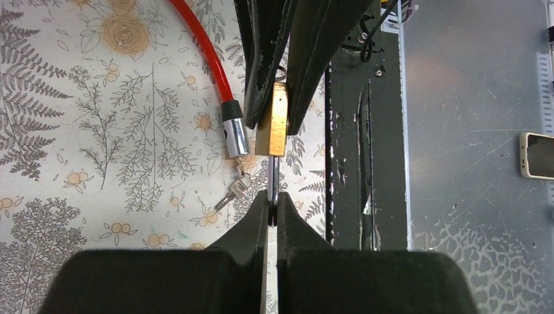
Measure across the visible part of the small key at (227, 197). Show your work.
Real size: about 5.3 cm
Edges: (215, 210), (250, 176)
Apparent size = sqrt((250 - 215)^2 + (210 - 176)^2) = 49 px
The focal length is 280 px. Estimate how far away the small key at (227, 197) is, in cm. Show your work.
Depth = focal length * real size / apparent size = 280 * 5.3 / 49 = 30.3 cm
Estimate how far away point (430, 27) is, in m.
0.446
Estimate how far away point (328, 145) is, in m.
0.364
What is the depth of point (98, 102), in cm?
27.5
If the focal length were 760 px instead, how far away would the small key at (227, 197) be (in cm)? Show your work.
Depth = focal length * real size / apparent size = 760 * 5.3 / 49 = 82.2 cm
